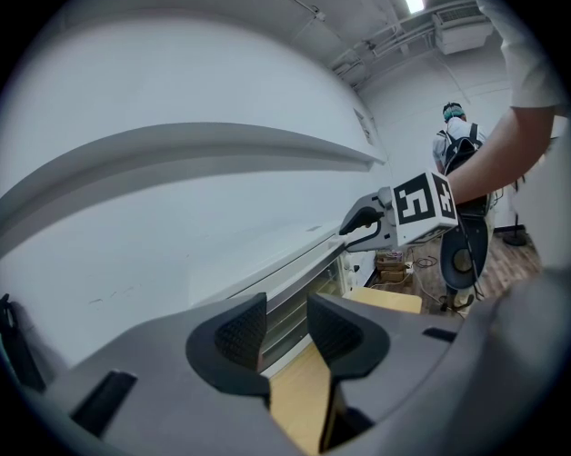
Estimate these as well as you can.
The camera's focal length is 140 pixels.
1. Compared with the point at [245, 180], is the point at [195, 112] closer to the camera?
Yes
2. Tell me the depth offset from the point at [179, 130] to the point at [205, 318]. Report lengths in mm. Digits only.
-306
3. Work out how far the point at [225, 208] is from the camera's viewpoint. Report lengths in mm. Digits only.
588
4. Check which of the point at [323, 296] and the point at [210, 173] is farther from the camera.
point at [210, 173]
